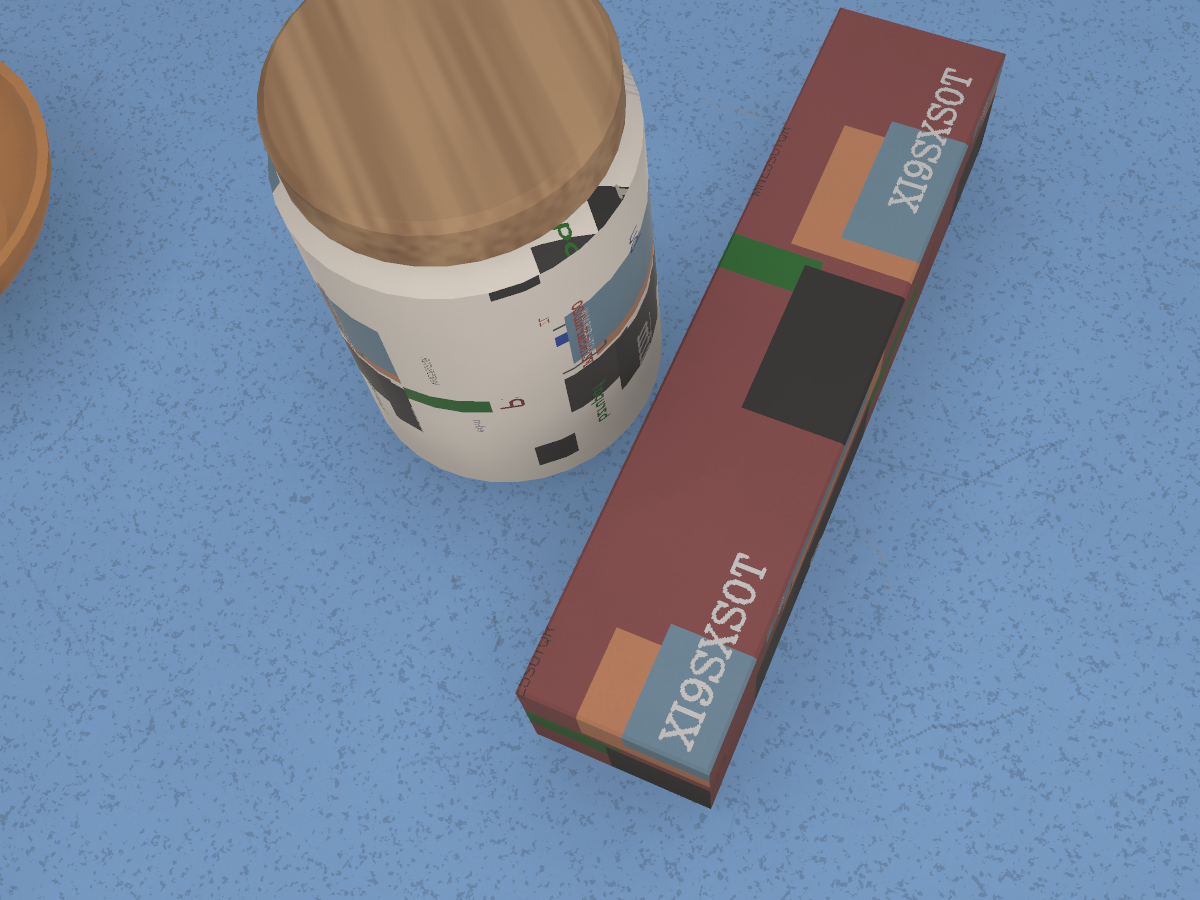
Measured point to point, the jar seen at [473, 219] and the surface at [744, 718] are one hundred thirty-eight millimetres apart.
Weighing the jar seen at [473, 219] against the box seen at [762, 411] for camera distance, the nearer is the jar.
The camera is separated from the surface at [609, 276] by three hundred two millimetres.
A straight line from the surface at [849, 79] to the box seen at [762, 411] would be ninety-nine millimetres long.
